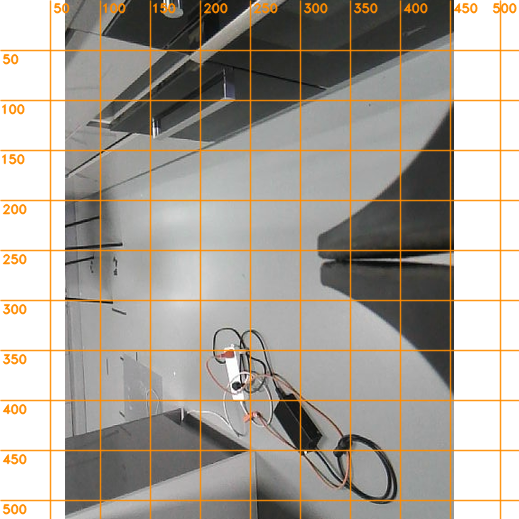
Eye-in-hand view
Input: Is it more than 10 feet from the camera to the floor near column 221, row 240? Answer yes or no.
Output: no
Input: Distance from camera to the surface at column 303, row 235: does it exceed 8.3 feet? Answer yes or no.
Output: no
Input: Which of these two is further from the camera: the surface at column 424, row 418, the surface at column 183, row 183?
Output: My answer is the surface at column 183, row 183.
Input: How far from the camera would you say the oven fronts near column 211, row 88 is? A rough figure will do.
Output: I'd estimate 4 feet.
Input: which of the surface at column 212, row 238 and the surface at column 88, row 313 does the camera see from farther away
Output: The surface at column 88, row 313 is further.
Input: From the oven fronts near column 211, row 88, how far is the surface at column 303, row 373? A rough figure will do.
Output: That's roughly 3 feet.
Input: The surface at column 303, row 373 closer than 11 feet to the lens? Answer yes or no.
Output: yes
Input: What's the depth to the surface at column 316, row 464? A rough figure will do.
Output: Somewhere near 5 feet.
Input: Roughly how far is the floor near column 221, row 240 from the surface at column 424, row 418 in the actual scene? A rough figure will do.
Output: Close to 3 feet.
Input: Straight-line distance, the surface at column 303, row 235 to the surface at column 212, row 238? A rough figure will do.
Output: 2 feet
